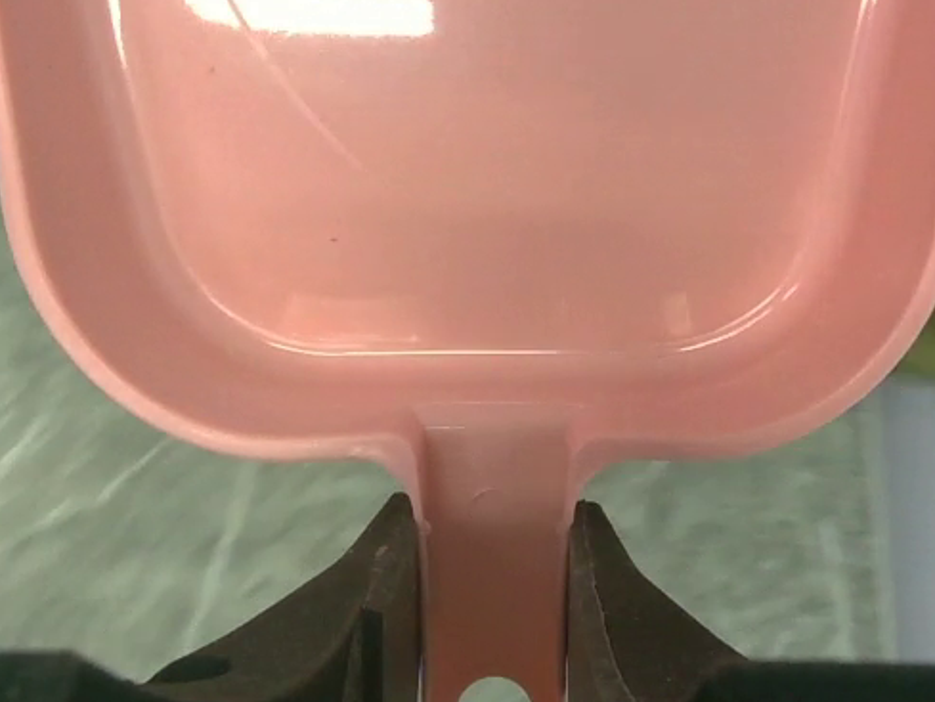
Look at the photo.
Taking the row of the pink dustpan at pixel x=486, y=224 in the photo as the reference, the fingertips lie below it.
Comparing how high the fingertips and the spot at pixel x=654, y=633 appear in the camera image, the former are higher.
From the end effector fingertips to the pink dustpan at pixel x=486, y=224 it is 0.05 metres.
